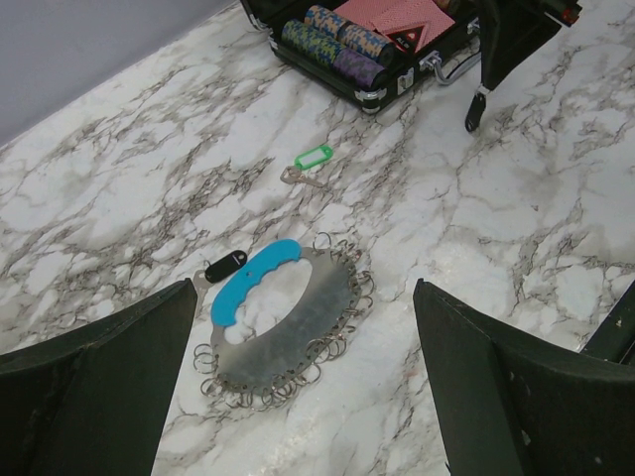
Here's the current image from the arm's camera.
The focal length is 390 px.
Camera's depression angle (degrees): 60
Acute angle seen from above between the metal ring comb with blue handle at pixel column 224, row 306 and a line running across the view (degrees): 46
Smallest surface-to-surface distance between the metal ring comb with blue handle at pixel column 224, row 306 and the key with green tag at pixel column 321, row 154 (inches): 4
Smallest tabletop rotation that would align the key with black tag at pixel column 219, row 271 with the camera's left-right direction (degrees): 36
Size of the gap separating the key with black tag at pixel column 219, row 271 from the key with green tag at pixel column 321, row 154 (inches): 5
